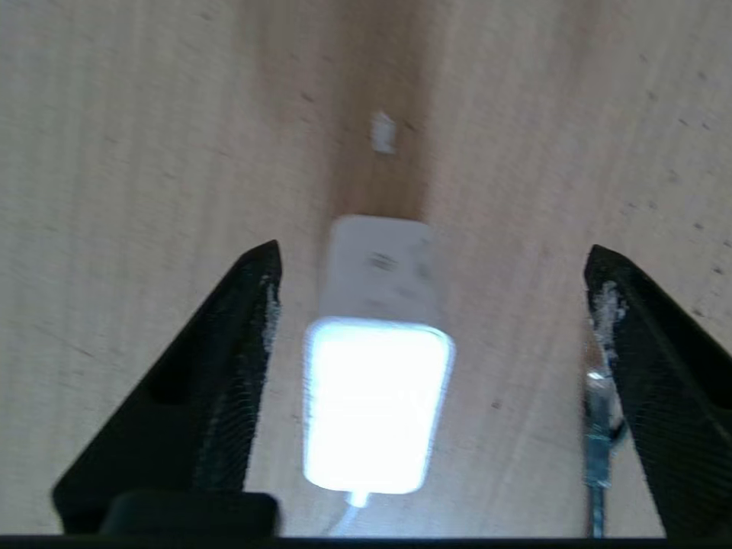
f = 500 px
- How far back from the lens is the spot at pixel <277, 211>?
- About 151mm from the camera.
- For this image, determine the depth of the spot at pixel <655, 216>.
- Approximately 150mm.
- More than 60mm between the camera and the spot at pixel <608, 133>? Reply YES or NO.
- YES
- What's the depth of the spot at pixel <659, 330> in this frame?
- 87mm or so.
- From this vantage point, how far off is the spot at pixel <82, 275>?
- I'd say 154mm.
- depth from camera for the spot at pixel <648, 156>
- Somewhere near 145mm.
